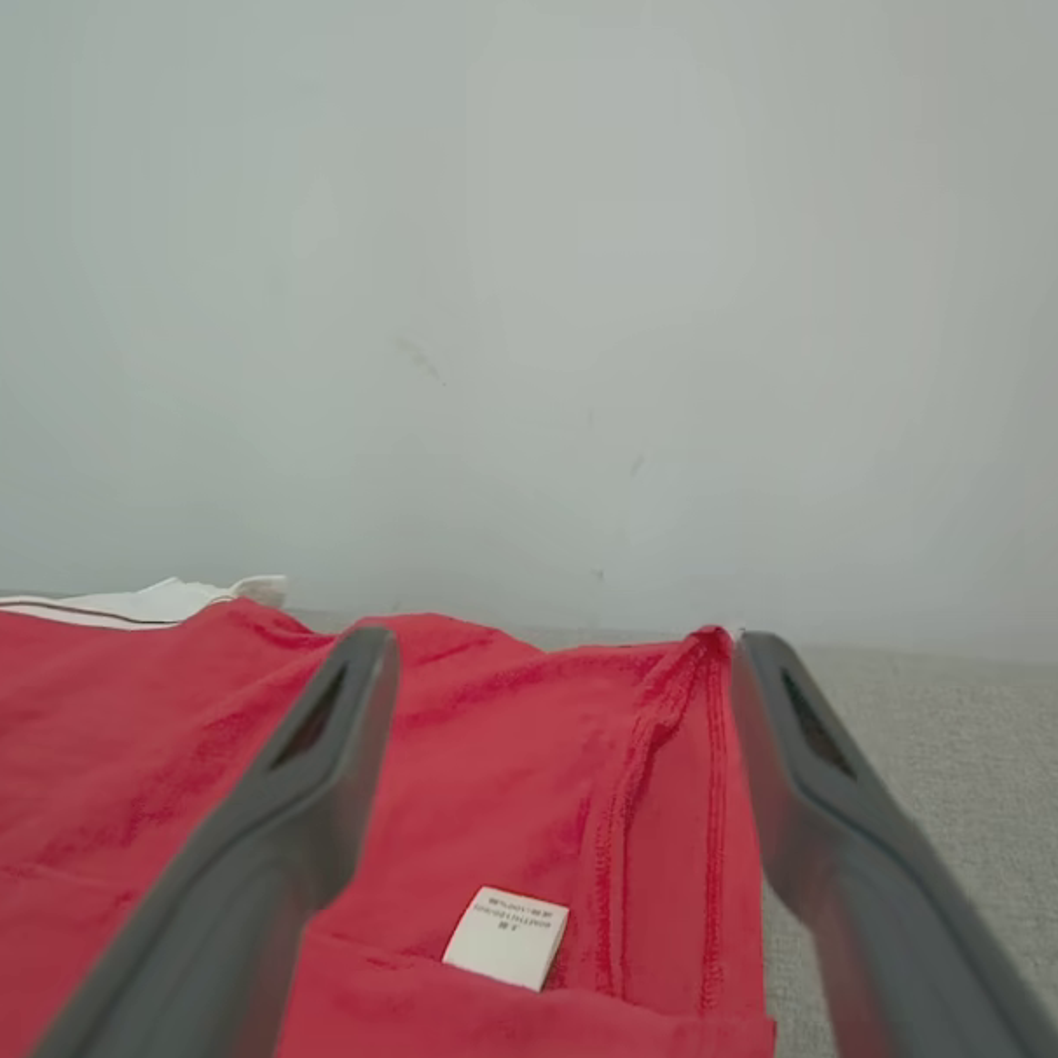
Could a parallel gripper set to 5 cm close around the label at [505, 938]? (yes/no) yes
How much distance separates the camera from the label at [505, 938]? 8.9 in
